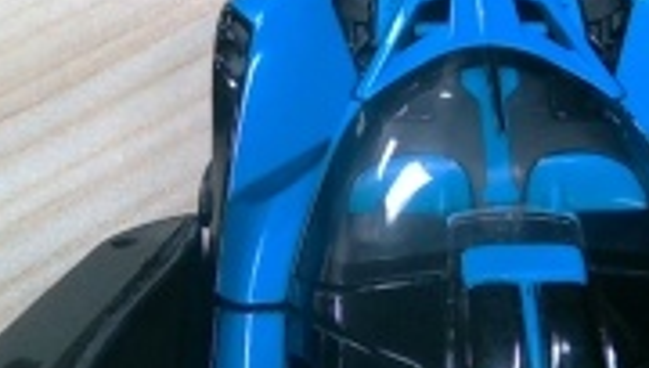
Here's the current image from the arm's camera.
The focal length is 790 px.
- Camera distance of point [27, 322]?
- That's 0.07 m.
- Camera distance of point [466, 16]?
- That's 0.09 m.
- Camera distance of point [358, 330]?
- That's 0.08 m.
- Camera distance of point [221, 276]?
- That's 0.08 m.
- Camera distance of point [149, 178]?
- That's 0.12 m.
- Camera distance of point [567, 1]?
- That's 0.09 m.
